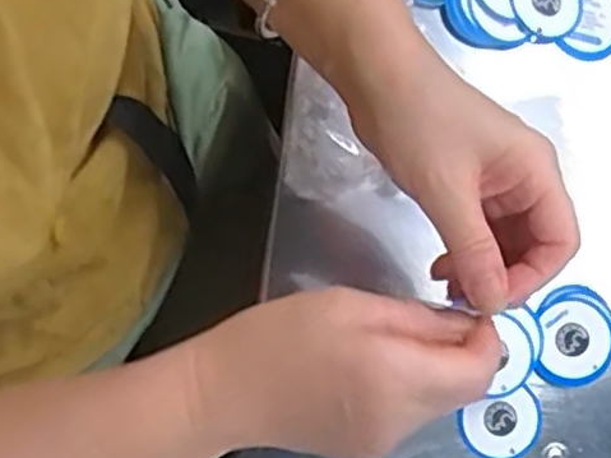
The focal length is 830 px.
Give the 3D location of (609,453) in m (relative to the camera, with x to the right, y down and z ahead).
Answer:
(0.180, 0.133, 0.466)

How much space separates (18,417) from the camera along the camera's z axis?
33.0 cm

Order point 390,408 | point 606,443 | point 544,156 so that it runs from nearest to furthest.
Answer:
point 390,408, point 544,156, point 606,443

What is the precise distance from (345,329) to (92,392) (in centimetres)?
10.2

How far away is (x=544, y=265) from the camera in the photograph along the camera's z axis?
1.135ft

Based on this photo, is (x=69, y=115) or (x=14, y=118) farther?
(x=69, y=115)

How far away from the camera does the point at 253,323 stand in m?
0.327

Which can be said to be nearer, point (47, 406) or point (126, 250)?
point (47, 406)

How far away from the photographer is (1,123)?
1.053ft

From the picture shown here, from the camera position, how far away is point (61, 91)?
1.115ft

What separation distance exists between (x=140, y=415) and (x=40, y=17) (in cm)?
15.0

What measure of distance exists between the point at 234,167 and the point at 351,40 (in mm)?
249

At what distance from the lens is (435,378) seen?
31.4 cm

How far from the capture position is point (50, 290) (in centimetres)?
45.6

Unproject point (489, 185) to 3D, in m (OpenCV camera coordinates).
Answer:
(0.077, -0.018, 0.345)

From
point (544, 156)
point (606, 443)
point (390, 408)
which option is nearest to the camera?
point (390, 408)

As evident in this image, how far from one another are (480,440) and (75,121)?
0.273 metres

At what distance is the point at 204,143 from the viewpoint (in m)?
0.564

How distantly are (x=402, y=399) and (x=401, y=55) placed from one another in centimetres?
14.4

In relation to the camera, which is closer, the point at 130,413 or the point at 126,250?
the point at 130,413

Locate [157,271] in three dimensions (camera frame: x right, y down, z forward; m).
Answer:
(-0.091, 0.028, 0.535)

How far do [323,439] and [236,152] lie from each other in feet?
0.988

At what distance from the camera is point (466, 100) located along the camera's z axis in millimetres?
346
